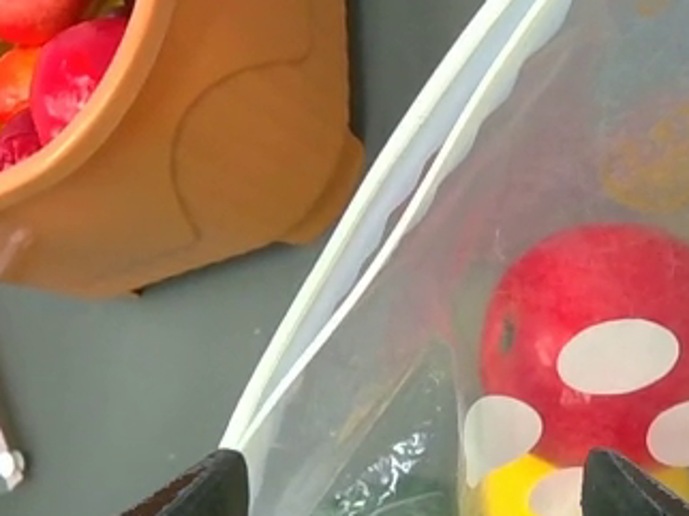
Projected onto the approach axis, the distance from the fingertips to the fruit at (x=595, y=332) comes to 4.9 cm.
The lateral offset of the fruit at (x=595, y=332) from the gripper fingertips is 4.2 cm to the right.
